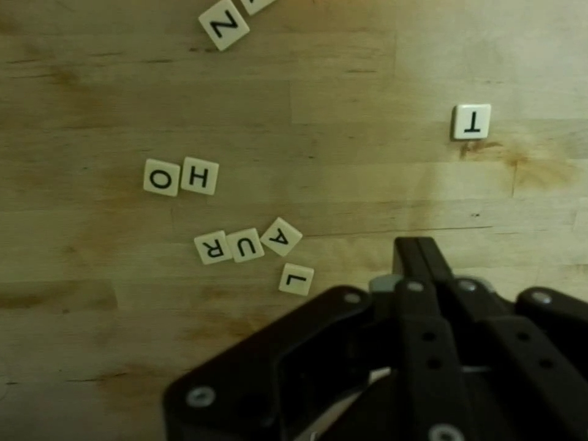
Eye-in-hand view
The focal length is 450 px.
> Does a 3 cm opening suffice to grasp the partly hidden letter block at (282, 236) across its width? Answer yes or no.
yes
